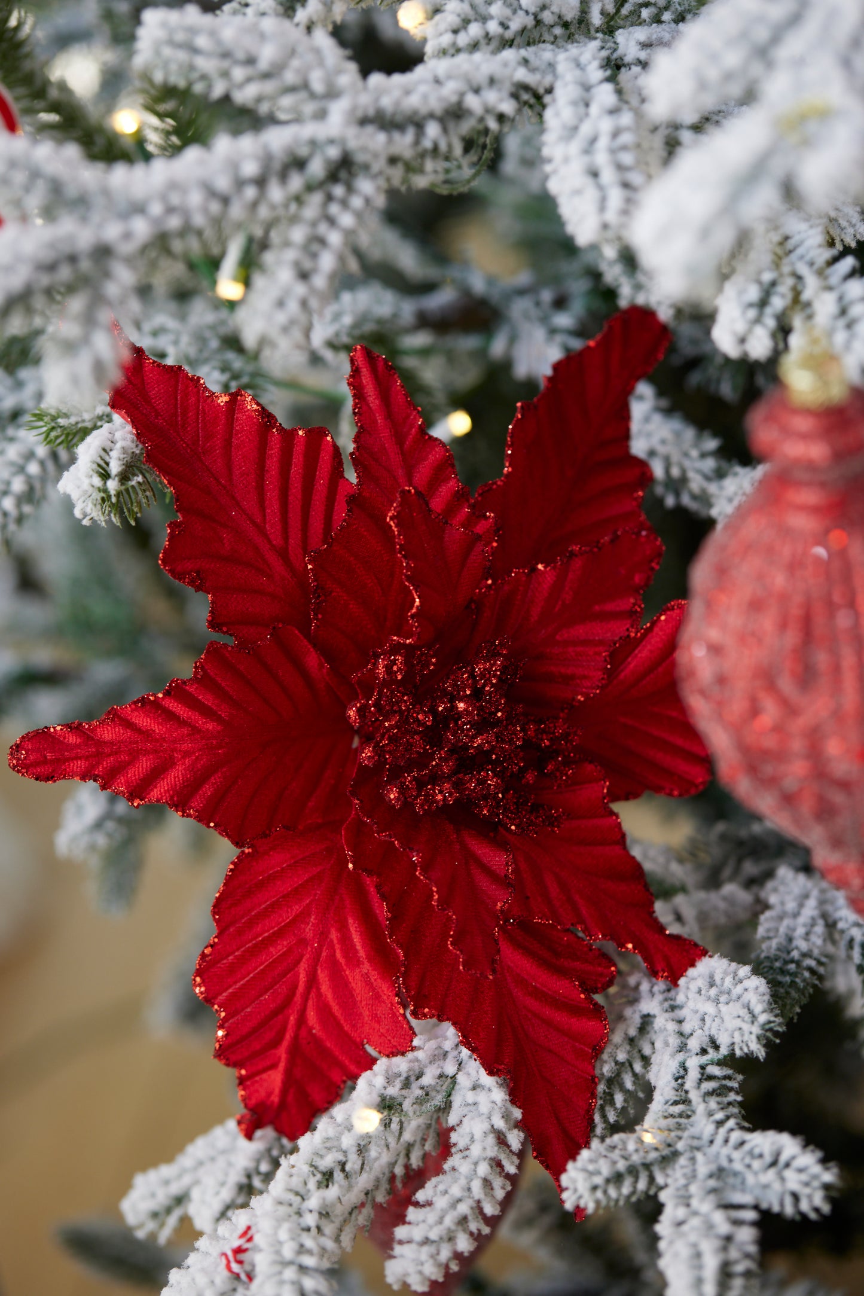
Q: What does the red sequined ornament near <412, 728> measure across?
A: 23.0 cm
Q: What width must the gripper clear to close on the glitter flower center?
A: 5.6 cm
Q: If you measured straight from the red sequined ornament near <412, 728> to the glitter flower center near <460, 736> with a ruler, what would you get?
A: 1.3 cm
